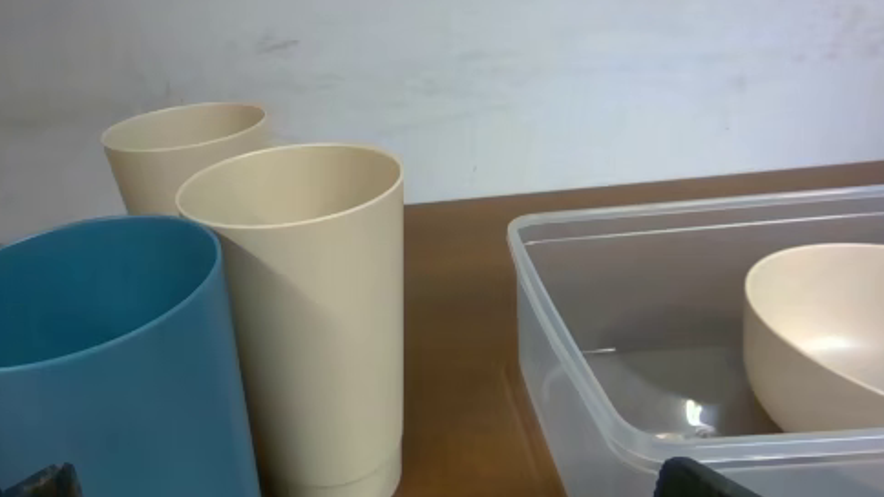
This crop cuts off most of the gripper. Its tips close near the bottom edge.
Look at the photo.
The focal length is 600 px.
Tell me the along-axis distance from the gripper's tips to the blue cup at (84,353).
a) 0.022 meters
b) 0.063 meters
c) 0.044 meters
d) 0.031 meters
b
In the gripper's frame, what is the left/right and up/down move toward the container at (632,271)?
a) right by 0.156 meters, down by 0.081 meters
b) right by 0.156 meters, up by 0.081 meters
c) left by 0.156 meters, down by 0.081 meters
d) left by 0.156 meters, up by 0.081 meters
a
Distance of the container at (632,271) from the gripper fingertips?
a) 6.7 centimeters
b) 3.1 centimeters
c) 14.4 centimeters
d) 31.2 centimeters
d
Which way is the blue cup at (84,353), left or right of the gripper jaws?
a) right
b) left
b
